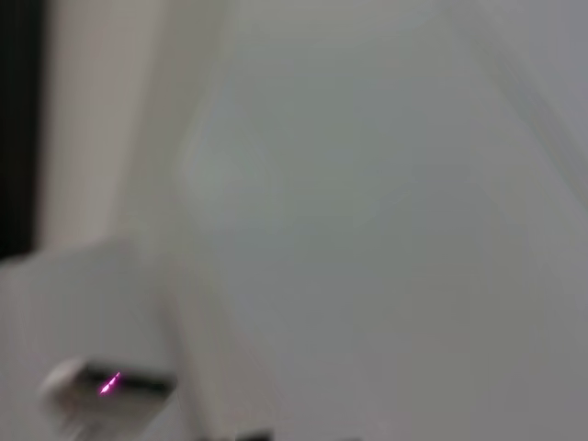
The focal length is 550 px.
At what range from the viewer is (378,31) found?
0.568 metres

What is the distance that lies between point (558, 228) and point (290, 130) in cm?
36.0

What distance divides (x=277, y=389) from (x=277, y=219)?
0.242m

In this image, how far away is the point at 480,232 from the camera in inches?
19.61

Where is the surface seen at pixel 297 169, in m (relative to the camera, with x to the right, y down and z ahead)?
(-0.004, -0.067, 0.700)

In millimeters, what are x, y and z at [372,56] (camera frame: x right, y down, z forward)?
(75, -172, 579)

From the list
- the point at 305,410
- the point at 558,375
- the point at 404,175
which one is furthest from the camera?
the point at 305,410

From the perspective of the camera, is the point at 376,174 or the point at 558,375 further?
the point at 376,174

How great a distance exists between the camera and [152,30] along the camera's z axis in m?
0.989

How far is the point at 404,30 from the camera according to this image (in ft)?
1.775

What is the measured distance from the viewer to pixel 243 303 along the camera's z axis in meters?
0.845

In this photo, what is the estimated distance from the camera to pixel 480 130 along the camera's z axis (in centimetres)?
49.1

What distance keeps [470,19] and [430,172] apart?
5.49 inches

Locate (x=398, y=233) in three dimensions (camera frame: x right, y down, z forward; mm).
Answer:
(101, 12, 575)

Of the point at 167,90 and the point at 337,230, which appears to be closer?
the point at 337,230

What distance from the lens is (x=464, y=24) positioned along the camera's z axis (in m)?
0.486

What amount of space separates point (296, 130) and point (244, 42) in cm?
15.7

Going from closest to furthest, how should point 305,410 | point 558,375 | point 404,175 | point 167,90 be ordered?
point 558,375 < point 404,175 < point 305,410 < point 167,90

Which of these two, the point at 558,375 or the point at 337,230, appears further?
the point at 337,230

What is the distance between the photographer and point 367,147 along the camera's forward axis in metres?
0.605

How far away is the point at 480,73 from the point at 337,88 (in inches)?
7.29

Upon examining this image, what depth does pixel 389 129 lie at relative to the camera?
57.7 cm

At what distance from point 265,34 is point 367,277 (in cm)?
34.1
